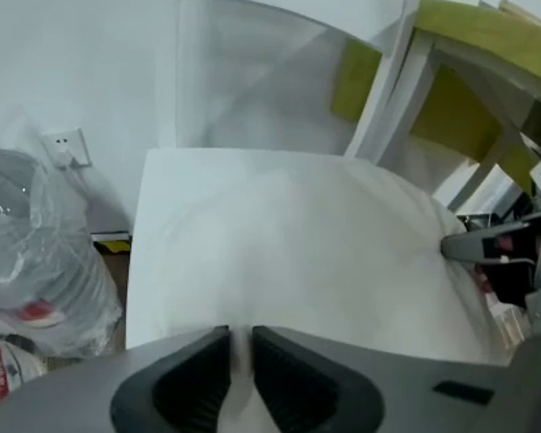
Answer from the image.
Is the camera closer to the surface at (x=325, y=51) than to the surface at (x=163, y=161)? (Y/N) N
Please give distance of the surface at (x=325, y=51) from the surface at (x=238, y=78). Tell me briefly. Close to 18.7 cm.
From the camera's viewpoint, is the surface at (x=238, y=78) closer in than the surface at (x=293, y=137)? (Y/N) Y
